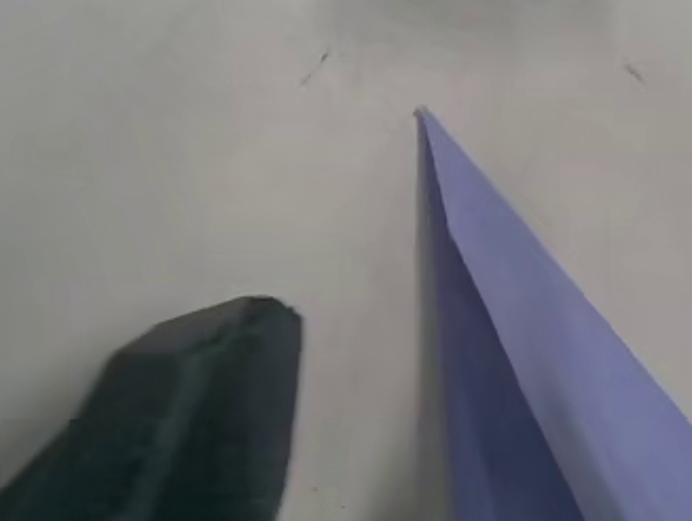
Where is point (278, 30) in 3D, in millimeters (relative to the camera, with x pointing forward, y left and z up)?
(141, 11, 38)

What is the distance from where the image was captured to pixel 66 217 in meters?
0.113

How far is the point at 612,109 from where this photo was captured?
0.175m

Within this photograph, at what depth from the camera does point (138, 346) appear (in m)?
0.081

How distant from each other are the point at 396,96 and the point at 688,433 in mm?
79

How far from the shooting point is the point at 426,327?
131 mm

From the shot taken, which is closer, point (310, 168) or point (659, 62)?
point (310, 168)

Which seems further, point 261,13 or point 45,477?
point 261,13

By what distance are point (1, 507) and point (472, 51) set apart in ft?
0.406

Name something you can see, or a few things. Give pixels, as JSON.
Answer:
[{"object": "sheet", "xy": [580, 483]}]

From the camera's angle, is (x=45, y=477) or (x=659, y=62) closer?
(x=45, y=477)

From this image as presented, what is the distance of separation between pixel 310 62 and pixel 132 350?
7.5 cm

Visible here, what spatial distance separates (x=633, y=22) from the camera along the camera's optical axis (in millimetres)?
189

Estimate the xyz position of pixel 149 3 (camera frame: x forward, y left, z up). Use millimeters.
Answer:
(132, 30, 39)

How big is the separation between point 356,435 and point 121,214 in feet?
0.144

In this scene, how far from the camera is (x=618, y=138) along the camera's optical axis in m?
0.172

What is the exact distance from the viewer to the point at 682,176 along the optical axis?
176 millimetres

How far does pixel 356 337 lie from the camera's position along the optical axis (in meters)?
0.125
